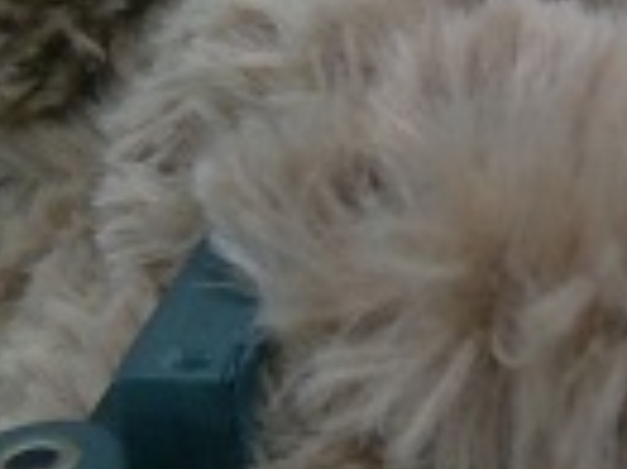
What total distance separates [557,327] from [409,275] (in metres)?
0.011

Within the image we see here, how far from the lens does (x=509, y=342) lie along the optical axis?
0.067 m

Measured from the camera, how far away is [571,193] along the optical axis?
0.068m

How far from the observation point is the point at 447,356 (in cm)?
6.8

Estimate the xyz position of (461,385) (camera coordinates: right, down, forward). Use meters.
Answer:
(0.010, 0.010, 0.067)

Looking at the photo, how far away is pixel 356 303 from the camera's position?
0.072 metres

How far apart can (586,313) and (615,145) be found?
1.2cm

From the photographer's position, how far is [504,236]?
6.8cm

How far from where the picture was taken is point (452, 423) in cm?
6.7

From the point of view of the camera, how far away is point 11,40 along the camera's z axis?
0.145 m

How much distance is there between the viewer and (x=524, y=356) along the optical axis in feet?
0.217

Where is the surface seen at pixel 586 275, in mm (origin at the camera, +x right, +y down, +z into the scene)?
(18, 3, 66)

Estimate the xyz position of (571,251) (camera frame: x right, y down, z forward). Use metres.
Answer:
(0.017, 0.001, 0.067)

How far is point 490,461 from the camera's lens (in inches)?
2.60
